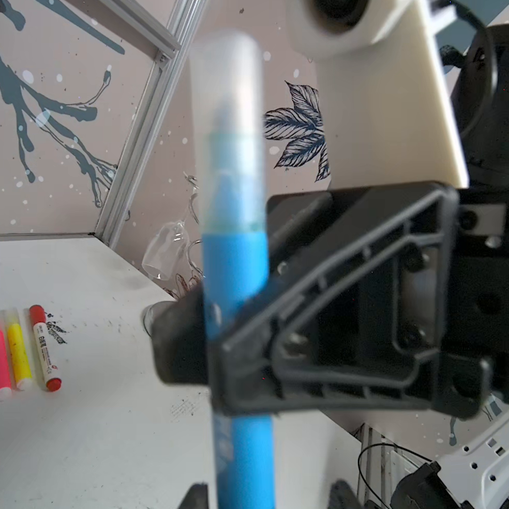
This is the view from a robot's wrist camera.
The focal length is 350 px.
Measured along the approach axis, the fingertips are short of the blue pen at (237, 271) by 6 millimetres.
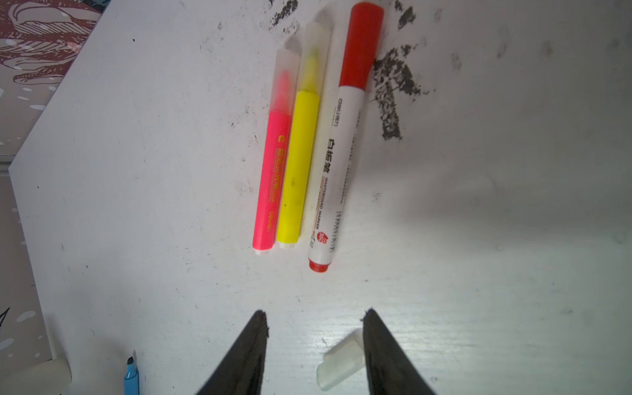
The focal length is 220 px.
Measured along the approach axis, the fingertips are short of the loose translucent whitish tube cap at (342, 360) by 26 millimetres.
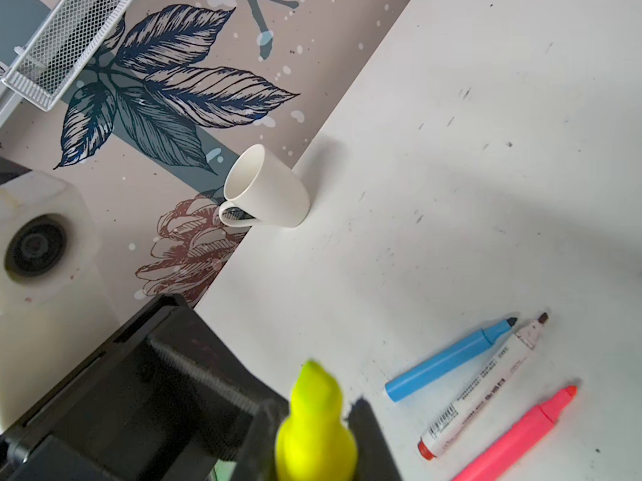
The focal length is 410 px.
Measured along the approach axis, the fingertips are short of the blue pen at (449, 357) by 171 millimetres.
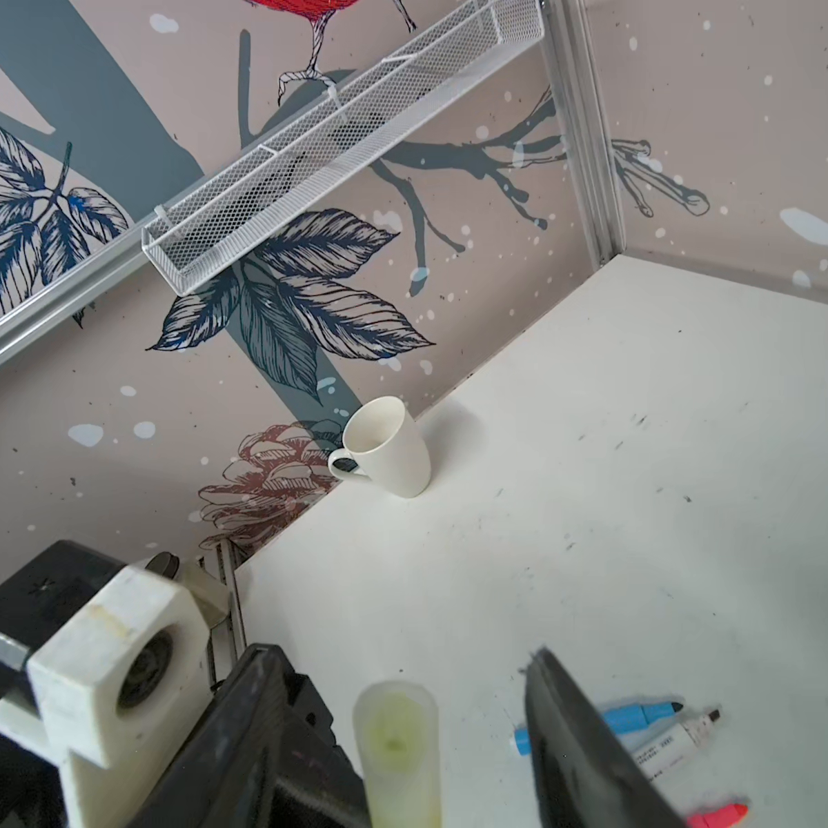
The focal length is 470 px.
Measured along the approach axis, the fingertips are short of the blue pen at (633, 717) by 140 millimetres.
